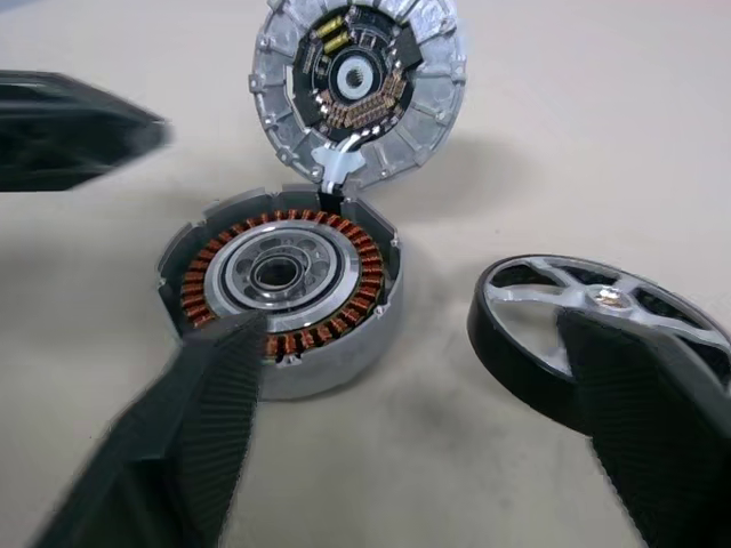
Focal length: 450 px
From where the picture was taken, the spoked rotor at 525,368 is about 13 cm away.
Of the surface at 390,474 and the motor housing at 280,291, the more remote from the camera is the motor housing at 280,291.
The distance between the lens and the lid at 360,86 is 19 cm.
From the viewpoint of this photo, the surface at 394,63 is 18 cm away.
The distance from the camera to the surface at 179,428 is 6 cm.
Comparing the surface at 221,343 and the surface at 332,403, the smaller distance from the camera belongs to the surface at 221,343.
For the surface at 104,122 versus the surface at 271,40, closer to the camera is the surface at 104,122.
